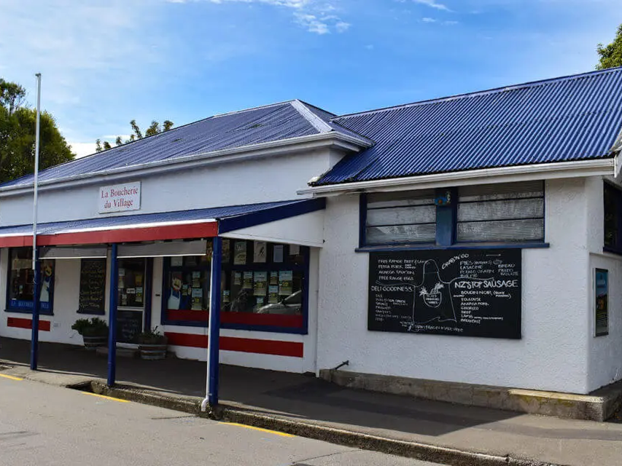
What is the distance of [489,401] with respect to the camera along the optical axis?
366 inches

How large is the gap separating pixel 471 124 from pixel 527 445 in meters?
6.48

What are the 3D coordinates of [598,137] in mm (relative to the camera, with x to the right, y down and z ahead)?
(4073, -1360, 9469)

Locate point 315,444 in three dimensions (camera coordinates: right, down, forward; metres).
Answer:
(0.05, 2.49, 7.80)

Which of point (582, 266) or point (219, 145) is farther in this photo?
point (219, 145)

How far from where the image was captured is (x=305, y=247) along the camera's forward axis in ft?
39.4

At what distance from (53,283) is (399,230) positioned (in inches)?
421

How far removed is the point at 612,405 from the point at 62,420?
724 centimetres

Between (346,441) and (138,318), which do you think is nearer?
(346,441)

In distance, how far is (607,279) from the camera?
32.4ft

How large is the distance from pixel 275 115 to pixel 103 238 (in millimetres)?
5668

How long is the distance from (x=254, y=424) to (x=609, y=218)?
6222 millimetres

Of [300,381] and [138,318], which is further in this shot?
[138,318]

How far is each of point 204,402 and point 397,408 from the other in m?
2.70

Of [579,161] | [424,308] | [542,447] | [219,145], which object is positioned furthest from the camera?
[219,145]

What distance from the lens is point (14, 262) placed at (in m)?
18.9

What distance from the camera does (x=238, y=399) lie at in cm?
984

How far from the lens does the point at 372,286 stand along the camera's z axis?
1090 cm

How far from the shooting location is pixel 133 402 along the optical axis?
10.3 m

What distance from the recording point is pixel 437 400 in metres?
9.74

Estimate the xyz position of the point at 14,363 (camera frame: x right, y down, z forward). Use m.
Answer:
(-6.20, 2.73, 13.74)

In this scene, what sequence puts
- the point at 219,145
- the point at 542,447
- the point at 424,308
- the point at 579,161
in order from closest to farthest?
1. the point at 542,447
2. the point at 579,161
3. the point at 424,308
4. the point at 219,145

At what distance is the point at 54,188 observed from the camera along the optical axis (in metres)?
17.3
